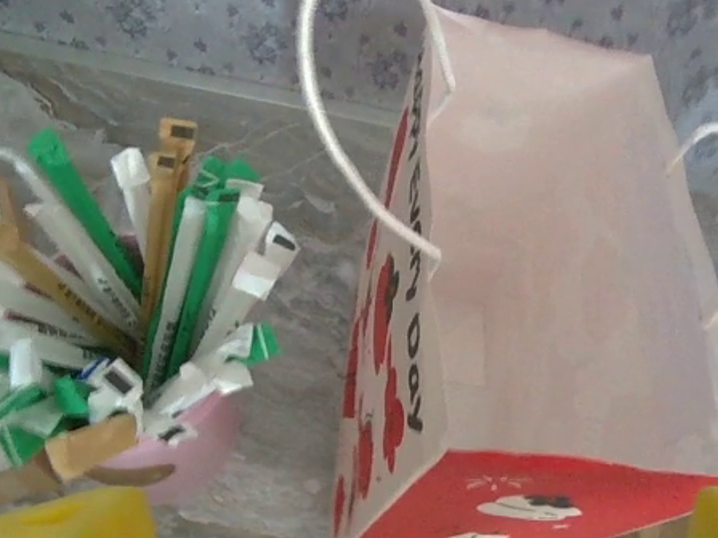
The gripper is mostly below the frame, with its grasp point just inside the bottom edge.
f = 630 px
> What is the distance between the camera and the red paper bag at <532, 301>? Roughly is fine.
424 mm from the camera.
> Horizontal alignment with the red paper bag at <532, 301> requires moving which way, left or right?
I'd say right.
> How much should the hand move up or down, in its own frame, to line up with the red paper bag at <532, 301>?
Go 121 mm down.
